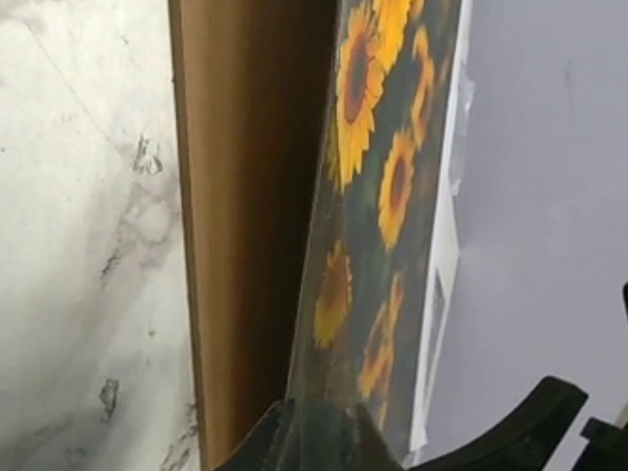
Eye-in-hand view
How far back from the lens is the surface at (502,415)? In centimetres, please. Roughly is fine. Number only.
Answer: 62
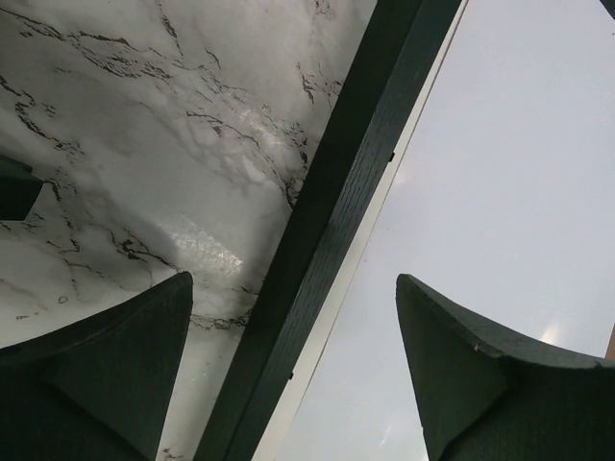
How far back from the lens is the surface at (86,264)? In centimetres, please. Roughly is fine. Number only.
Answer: 14
